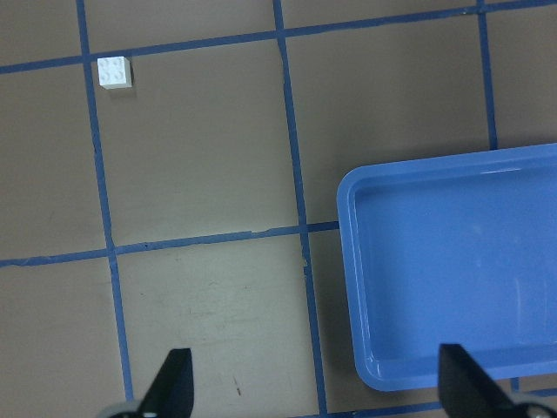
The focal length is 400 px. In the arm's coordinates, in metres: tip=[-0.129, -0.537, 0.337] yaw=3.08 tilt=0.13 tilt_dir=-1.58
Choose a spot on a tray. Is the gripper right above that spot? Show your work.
Tray: at (449, 237)
Where the gripper would land: (295, 262)
Error right in the image ≈ 0.190 m
Error up in the image ≈ 0.028 m
Image right, in the arm's axes = (cos(yaw), sin(yaw)) = (cos(3.08), sin(3.08)) = (-0.998, 0.062)
Image up, in the arm's axes = (-sin(yaw), cos(yaw)) = (-0.062, -0.998)
Move = error right · image right + error up · image up = 0.190 · (-0.998, 0.062) + 0.028 · (-0.062, -0.998) = (-0.191, -0.016) m
Target = tip + move = (-0.129, -0.537) + (-0.191, -0.016) = (-0.320, -0.553) m
Length of the move = √((-0.191)² + (-0.016)²) = 0.192 m
Lined up (within 0.02 m)? 0.192 ≥ 0.02, so no
